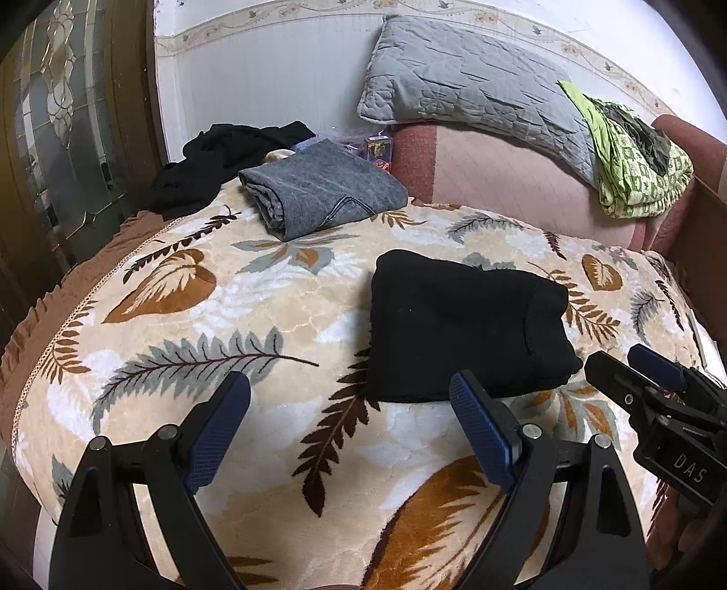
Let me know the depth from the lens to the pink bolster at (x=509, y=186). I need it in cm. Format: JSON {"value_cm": 50.3}
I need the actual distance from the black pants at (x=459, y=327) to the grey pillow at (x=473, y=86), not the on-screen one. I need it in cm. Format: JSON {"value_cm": 51.5}
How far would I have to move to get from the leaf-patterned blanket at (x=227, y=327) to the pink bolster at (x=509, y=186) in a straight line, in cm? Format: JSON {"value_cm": 59.4}
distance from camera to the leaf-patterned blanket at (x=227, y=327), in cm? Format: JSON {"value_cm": 26.1}
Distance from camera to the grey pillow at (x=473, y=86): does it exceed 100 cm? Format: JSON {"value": false}
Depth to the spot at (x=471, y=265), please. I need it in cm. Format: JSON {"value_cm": 37.0}
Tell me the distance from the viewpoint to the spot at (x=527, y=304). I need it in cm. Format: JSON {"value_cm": 22.9}
